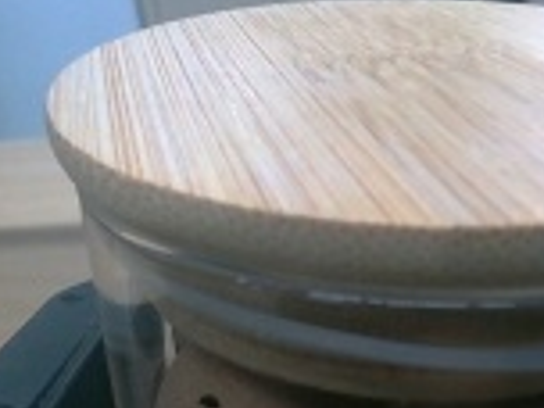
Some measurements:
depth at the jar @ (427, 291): 5.1 cm.
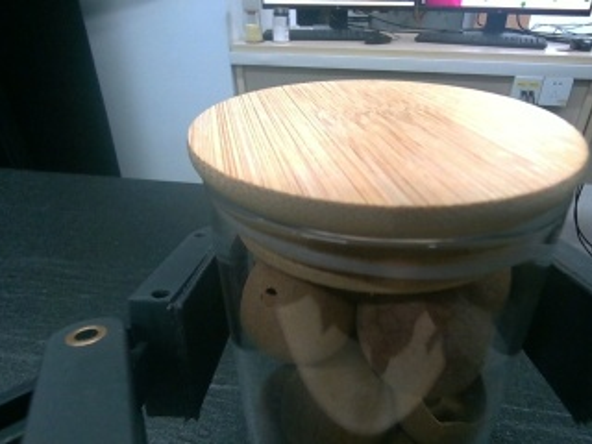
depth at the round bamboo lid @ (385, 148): 6.4 cm.
